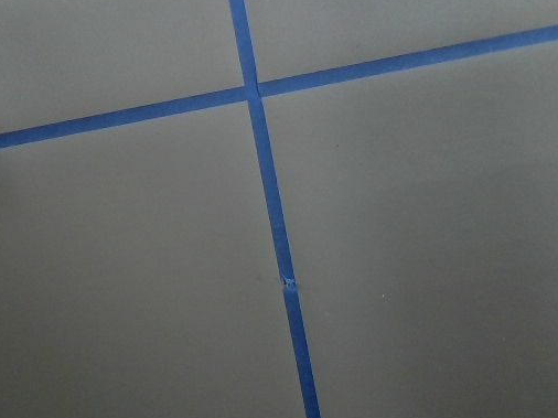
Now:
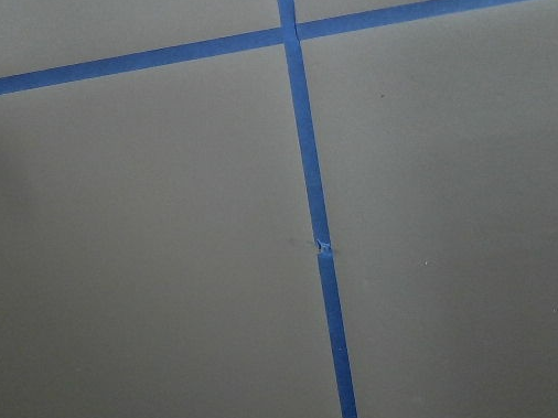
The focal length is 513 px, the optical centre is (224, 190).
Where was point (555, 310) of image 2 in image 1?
[504, 338]
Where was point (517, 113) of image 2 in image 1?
[461, 158]
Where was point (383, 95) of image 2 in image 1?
[338, 145]
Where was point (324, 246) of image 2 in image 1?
[289, 282]
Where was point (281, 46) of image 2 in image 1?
[245, 103]
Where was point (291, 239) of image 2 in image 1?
[259, 276]
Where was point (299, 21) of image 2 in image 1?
[260, 81]
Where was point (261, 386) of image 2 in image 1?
[235, 410]
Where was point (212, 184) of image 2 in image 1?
[186, 227]
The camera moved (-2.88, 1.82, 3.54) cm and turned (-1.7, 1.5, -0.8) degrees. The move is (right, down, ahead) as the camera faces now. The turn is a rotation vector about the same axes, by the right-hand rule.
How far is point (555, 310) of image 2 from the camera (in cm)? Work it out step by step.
Same point in image 1: (504, 338)
Lens distortion: small
Without the rotation = (504, 338) rotated by (1.7, -1.5, 0.8) degrees = (483, 323)
Disparity in x = 483 - 555 = -72 px
Pixels from centre = 483 - 224 = 259 px
Depth = (focal length * move right - pixels from centre * move ahead) / disparity = (513 * (-2.88) - 259 * 3.54) / (-72) = (-1477.44 - 916.86) / (-72) = -2394.3 / (-72) = 33.3 cm
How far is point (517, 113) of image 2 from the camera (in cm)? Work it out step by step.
Same point in image 1: (461, 158)
Lens distortion: small
Without the rotation = (461, 158) rotated by (1.7, -1.5, 0.8) degrees = (446, 146)
Disparity in x = 446 - 517 = -71 px
Pixels from centre = 446 - 224 = 222 px
Depth = (focal length * move right - pixels from centre * move ahead) / disparity = (513 * (-2.88) - 222 * 3.54) / (-71) = (-1477.44 - 785.88) / (-71) = -2263.32 / (-71) = 31.9 cm
